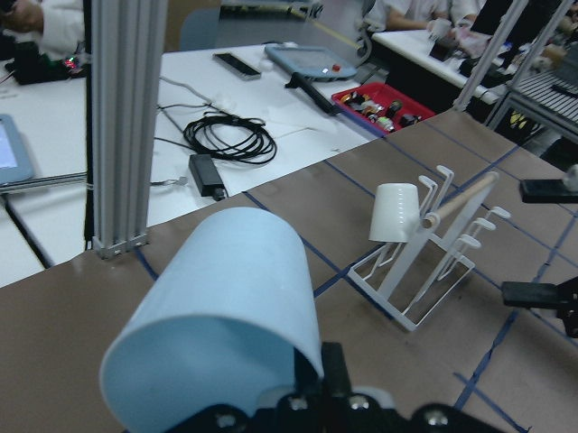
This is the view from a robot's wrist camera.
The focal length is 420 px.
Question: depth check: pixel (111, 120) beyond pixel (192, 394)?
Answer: yep

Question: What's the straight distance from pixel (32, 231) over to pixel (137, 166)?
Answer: I'd say 28.5 centimeters.

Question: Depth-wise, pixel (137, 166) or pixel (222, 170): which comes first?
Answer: Pixel (137, 166) is in front.

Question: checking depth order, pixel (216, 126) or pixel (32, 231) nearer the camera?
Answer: Pixel (32, 231) is closer to the camera.

